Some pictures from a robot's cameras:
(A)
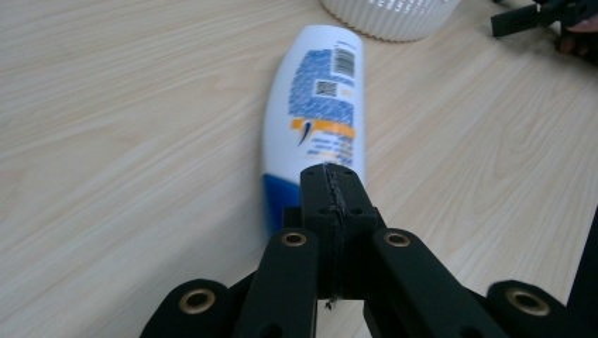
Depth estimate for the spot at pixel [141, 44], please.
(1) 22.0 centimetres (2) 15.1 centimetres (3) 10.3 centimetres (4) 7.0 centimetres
(1) 22.0 centimetres

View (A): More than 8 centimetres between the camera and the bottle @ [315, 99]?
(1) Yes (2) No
(1) Yes

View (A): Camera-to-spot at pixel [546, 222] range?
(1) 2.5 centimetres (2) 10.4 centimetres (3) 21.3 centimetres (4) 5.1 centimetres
(3) 21.3 centimetres

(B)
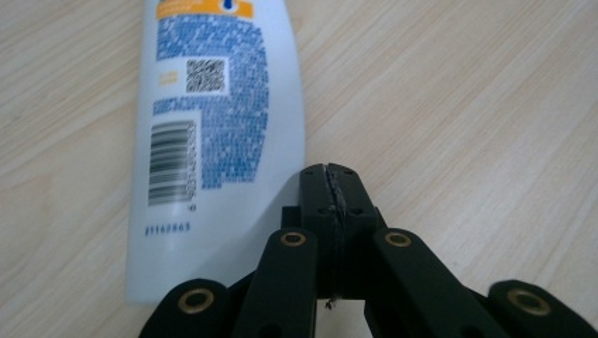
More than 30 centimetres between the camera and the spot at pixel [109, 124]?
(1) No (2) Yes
(1) No

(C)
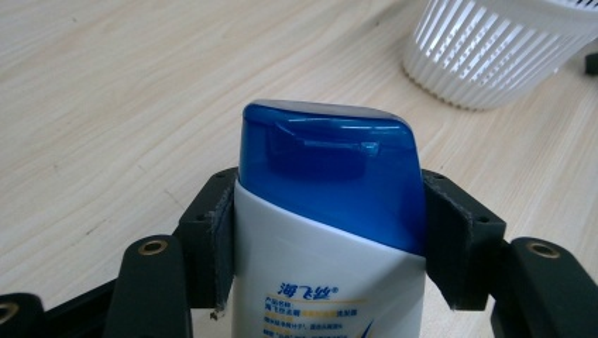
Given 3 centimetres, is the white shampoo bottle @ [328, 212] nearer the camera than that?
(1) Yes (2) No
(2) No

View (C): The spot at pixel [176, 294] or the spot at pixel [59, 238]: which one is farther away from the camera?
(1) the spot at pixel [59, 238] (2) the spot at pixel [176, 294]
(1) the spot at pixel [59, 238]

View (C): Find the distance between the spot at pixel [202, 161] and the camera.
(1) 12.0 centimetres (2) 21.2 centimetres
(2) 21.2 centimetres

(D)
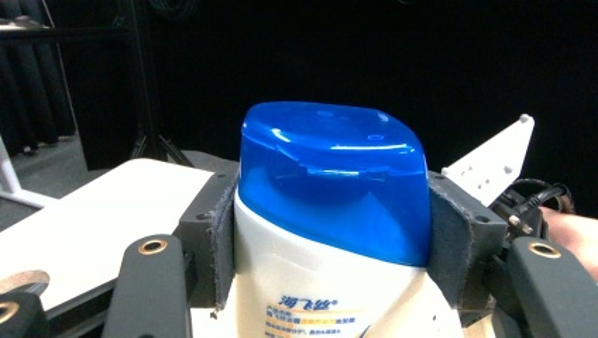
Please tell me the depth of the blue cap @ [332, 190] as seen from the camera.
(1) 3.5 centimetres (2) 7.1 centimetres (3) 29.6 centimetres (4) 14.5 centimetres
(2) 7.1 centimetres

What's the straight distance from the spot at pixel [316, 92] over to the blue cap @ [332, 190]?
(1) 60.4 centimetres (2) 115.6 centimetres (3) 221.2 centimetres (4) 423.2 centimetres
(2) 115.6 centimetres

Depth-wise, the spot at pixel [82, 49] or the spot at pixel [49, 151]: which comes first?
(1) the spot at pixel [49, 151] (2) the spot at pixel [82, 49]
(2) the spot at pixel [82, 49]

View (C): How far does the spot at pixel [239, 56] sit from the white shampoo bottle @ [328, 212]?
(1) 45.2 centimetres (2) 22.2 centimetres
(2) 22.2 centimetres

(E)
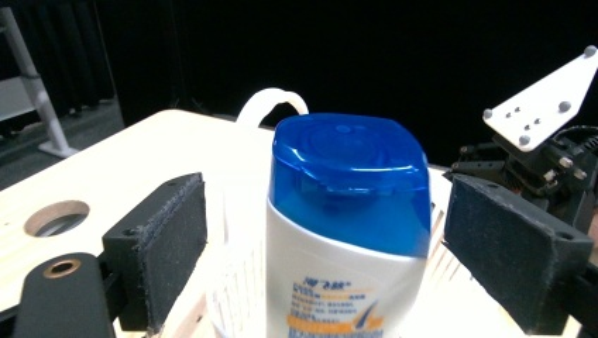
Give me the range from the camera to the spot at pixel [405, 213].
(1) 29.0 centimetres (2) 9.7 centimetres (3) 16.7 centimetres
(2) 9.7 centimetres

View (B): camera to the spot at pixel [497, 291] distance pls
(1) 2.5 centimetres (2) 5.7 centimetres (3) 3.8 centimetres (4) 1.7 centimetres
(2) 5.7 centimetres

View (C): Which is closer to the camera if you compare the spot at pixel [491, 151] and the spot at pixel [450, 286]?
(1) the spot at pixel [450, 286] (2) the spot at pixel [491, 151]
(1) the spot at pixel [450, 286]

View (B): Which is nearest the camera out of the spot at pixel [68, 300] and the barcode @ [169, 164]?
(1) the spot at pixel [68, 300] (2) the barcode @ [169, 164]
(2) the barcode @ [169, 164]

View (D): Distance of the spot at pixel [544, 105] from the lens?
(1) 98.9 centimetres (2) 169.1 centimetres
(1) 98.9 centimetres

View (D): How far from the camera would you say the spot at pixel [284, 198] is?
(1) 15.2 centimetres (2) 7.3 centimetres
(2) 7.3 centimetres

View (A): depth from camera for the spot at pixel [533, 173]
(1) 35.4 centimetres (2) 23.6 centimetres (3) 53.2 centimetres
(2) 23.6 centimetres

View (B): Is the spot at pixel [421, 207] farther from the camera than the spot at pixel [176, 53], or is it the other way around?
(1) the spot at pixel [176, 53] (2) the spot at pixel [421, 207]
(2) the spot at pixel [421, 207]

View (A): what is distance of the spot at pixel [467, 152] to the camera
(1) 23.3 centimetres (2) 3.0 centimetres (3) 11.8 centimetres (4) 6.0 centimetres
(1) 23.3 centimetres

